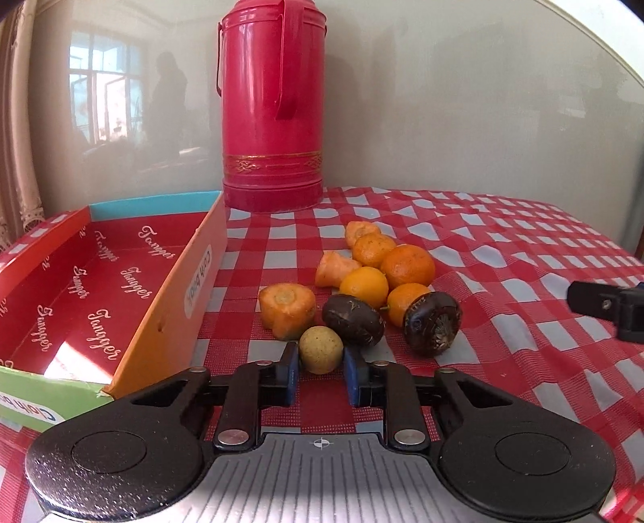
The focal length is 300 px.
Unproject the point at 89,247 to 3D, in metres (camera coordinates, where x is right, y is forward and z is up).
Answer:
(-0.257, 0.259, 0.034)

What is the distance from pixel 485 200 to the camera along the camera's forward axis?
506mm

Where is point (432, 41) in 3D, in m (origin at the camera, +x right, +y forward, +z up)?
(0.205, 0.397, 0.435)

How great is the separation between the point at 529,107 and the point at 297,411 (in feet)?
2.327

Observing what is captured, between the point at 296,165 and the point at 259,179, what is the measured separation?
50 mm

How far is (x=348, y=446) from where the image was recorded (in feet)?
0.192

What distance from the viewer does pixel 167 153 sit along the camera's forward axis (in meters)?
0.460

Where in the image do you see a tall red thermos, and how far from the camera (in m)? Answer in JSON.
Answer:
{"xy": [273, 108], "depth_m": 0.315}

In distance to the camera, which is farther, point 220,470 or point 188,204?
point 188,204

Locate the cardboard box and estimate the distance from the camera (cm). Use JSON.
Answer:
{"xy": [176, 305], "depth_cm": 15.1}

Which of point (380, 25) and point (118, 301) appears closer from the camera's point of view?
point (118, 301)

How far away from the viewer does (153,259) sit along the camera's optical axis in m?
0.269

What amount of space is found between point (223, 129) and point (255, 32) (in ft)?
0.465

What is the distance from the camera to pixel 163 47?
0.361 m

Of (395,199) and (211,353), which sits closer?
(211,353)

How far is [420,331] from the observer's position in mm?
175

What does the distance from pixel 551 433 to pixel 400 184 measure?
534 millimetres

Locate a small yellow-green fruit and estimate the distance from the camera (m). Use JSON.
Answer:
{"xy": [320, 350], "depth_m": 0.155}

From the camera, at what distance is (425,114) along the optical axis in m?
0.470

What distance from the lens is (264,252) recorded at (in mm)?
304
